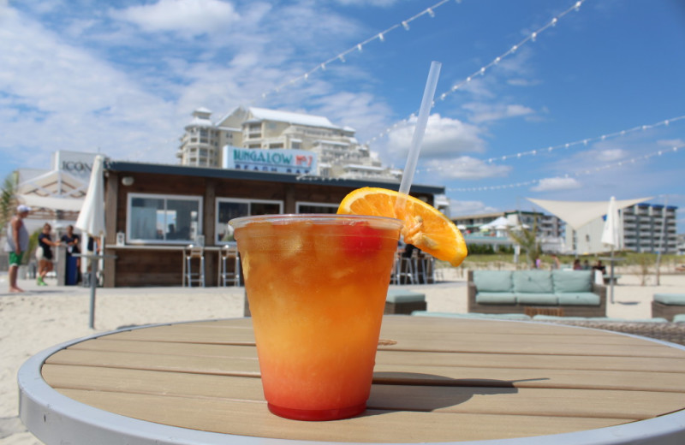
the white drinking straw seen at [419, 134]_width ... 0.5 centimetres
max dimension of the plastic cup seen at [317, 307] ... 10.5 centimetres
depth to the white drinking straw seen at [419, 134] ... 37.0 centimetres
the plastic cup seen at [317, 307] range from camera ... 34.6 centimetres
